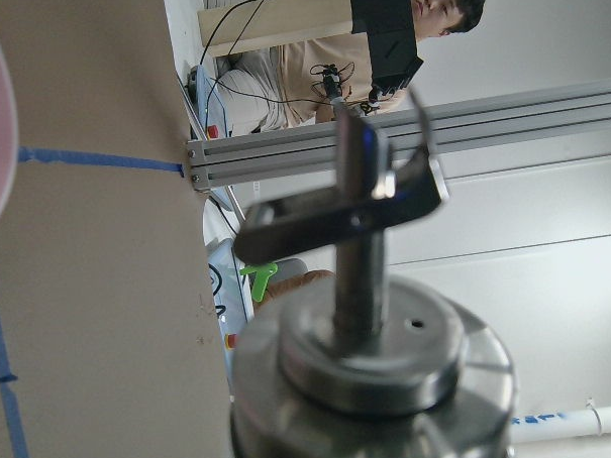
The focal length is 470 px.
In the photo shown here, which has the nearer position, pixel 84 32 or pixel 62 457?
pixel 62 457

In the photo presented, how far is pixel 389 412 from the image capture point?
130mm

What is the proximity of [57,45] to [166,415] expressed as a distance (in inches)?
13.39

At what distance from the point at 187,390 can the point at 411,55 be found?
1011 mm

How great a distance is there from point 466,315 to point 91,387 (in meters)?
0.288

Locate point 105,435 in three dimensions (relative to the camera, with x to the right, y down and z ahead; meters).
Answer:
(-0.149, 0.154, 0.348)

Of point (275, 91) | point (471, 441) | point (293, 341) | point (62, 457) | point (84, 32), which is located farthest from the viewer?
point (275, 91)

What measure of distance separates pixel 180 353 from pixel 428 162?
44.0 cm

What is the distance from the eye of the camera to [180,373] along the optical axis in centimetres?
50.3

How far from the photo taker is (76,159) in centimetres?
36.3

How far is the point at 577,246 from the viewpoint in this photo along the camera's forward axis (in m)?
2.523

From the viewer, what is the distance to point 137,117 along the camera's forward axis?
1.606ft

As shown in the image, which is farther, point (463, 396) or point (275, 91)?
point (275, 91)

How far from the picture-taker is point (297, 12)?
1214mm

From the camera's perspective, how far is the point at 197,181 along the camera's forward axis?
61.7 centimetres

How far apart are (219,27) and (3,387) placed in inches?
45.06

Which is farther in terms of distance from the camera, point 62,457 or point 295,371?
point 62,457

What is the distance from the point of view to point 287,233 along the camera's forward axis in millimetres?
148

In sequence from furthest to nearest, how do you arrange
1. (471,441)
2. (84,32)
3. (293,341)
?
(84,32) → (293,341) → (471,441)

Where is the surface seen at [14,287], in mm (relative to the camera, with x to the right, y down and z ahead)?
(-171, 34, 276)

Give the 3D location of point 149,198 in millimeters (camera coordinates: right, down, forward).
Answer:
(-162, -32, 489)

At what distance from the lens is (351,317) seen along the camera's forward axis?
14.9cm

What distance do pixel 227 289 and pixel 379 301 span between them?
35.05 inches
